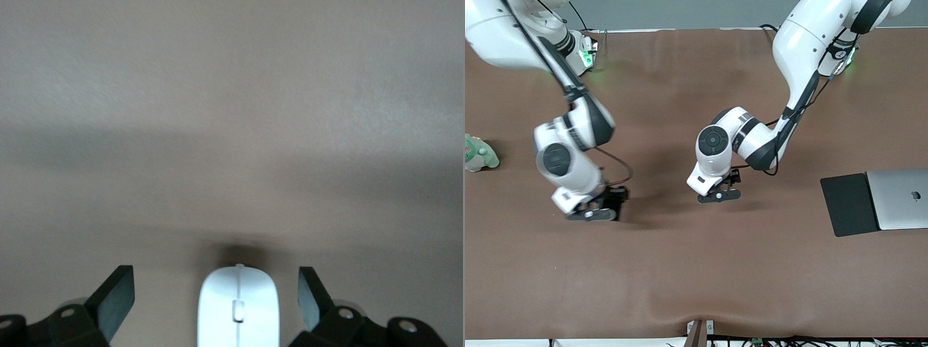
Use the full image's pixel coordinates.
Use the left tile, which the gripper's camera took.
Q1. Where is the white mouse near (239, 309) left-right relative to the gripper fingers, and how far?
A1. 14 millimeters right

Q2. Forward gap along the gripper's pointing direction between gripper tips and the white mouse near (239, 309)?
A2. 23 millimeters

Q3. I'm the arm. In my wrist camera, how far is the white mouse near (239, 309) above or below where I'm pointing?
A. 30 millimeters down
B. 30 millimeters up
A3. A

